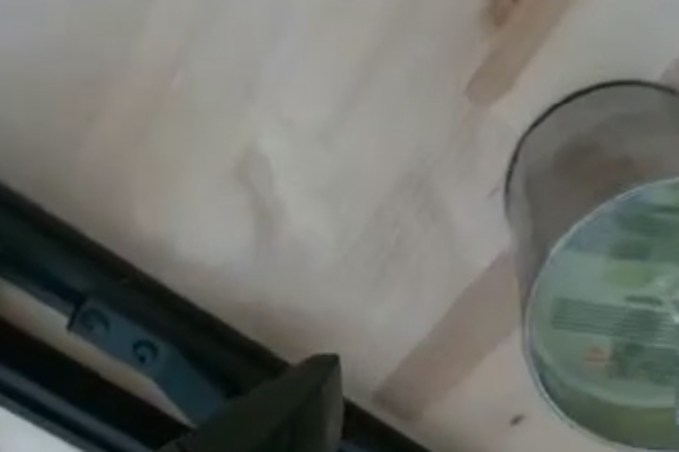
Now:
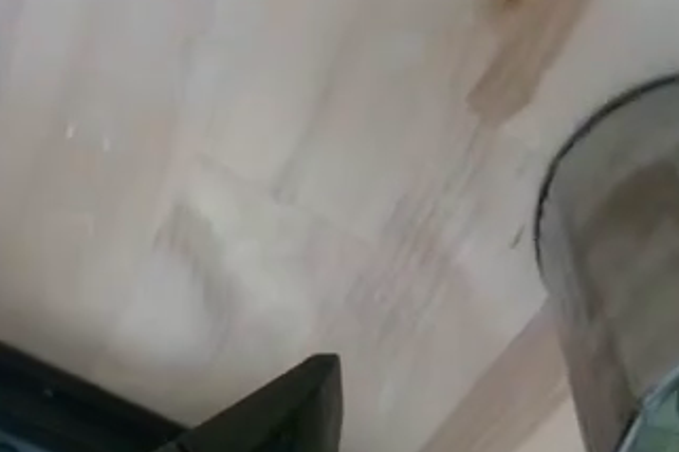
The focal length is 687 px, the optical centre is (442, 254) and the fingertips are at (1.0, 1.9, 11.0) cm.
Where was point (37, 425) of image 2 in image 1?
[121, 301]
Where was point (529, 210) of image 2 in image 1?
[503, 171]
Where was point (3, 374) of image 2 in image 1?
[99, 263]
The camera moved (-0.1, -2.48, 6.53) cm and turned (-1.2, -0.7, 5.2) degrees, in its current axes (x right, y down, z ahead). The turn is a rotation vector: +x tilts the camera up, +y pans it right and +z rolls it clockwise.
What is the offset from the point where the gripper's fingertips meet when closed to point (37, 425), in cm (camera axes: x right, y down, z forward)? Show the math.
Same point in image 1: (121, 301)
Lens distortion: small
With the camera's turn undone = (121, 301) rotated by (1.2, 0.7, -5.2) degrees = (137, 315)
Parallax in y = 315 - 425 = -110 px
Pixels from centre = 315 - 254 = 61 px
Depth = (focal length * move down - pixels from centre * move ahead) / parallax = (687 * (-2.48) - 61 * 6.53) / (-110) = (-1703.76 - 398.33) / (-110) = -2102.09 / (-110) = 19.1 cm
Right of the camera = (x - centre x) * depth / focal length = (37 - 442) * 19.1 / 687 = -11.3 cm
Down from the camera = (y - centre y) * depth / focal length = (425 - 254) * 19.1 / 687 = 4.8 cm
From the fingertips = (right, down, depth) - fingertips = (-11.3, 4.8, 19.1) - (1.0, 1.9, 11.0) = (-12.3, 2.9, 8.1) cm
Would closing now pinch that exact spot? no
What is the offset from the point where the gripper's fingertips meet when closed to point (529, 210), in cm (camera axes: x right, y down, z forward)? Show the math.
Same point in image 1: (503, 171)
Lens distortion: small
With the camera's turn undone = (503, 171) rotated by (1.2, 0.7, -5.2) degrees = (503, 151)
Parallax in y = 151 - 210 = -59 px
Pixels from centre = 151 - 254 = -103 px
Depth = (focal length * move down - pixels from centre * move ahead) / parallax = (687 * (-2.48) - (-103) * 6.53) / (-59) = (-1703.76 - (-672.59)) / (-59) = -1031.17 / (-59) = 17.5 cm
Right of the camera = (x - centre x) * depth / focal length = (529 - 442) * 17.5 / 687 = 2.2 cm
Down from the camera = (y - centre y) * depth / focal length = (210 - 254) * 17.5 / 687 = -1.1 cm
From the fingertips = (right, down, depth) - fingertips = (2.2, -1.1, 17.5) - (1.0, 1.9, 11.0) = (1.2, -3.0, 6.5) cm
Would closing now pinch that exact spot? no
